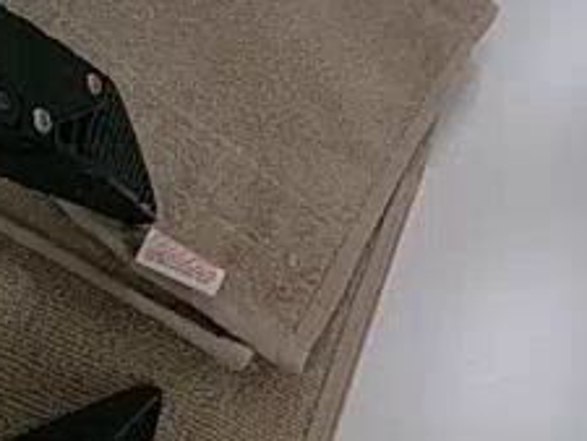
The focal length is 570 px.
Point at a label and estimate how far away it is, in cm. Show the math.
Pixel: (165, 257)
Opposite edges: (143, 243), (220, 282)
Size in the image = √((220 - 143)² + (282 - 243)²) = 86 px
True size ≈ 2.6 cm
Depth = focal length × true size / size in the image = 570 × 2.6 / 86 = 17.2 cm
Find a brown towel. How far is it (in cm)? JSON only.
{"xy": [285, 90], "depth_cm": 24.6}
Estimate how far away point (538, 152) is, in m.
0.348
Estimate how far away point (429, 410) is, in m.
0.246
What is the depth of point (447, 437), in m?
0.246
